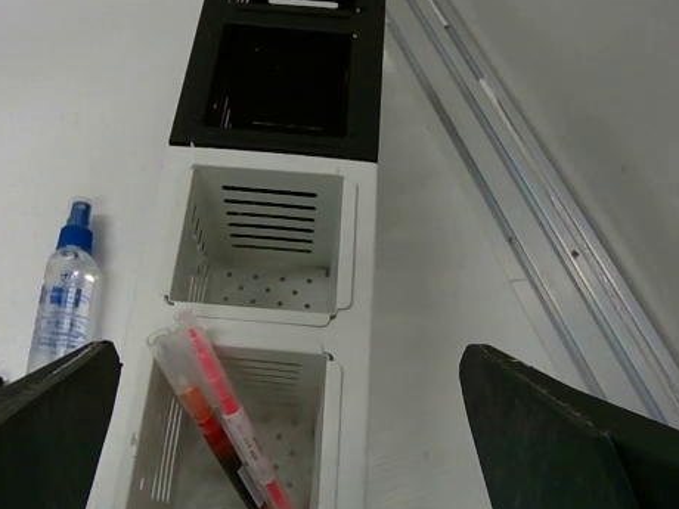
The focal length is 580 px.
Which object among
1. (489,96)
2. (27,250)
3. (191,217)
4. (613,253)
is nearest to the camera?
(191,217)

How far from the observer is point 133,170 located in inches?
16.95

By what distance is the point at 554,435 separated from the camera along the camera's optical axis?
98 mm

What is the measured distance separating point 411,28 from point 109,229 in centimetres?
32.9

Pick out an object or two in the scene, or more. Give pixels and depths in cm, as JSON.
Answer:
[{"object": "slotted black-and-white three-compartment organizer", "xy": [260, 320], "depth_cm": 24.7}]

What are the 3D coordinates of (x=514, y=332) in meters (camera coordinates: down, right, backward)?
(0.052, 0.115, -0.395)

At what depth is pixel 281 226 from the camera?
332 mm

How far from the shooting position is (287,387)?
29.2cm

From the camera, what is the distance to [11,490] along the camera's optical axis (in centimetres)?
9.0

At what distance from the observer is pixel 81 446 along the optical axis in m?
0.121

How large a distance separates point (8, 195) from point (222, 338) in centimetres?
27.2

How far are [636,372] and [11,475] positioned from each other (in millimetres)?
408

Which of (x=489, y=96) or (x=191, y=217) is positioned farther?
(x=489, y=96)

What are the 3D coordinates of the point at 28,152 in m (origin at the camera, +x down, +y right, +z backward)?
(-0.079, -0.240, -0.431)

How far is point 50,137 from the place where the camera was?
438 mm

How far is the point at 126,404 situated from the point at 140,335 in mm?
30

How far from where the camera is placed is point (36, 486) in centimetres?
9.9

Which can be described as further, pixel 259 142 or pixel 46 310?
pixel 46 310
